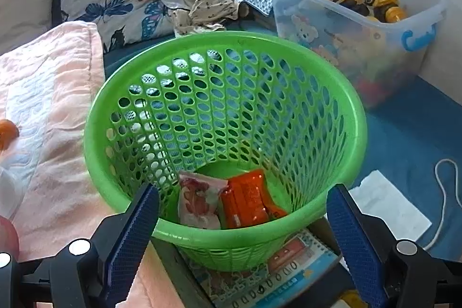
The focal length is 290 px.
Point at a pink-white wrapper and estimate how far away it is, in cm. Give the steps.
Position in the image: (197, 203)
Edge pixels: (178, 197), (219, 203)
Size in the image = √((219 − 178)² + (203 − 197)²) = 41 px
True size ≈ 6.3 cm
Distance = focal length × true size / size in the image = 290 × 6.3 / 41 = 44.6 cm
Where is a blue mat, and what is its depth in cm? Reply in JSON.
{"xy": [431, 128], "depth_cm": 58.7}
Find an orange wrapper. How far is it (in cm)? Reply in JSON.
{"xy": [247, 197], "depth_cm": 43.6}
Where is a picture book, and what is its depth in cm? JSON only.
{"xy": [273, 276], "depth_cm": 37.3}
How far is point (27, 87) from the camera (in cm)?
35.5
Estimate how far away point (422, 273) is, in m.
0.060
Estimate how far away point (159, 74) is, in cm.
34.2
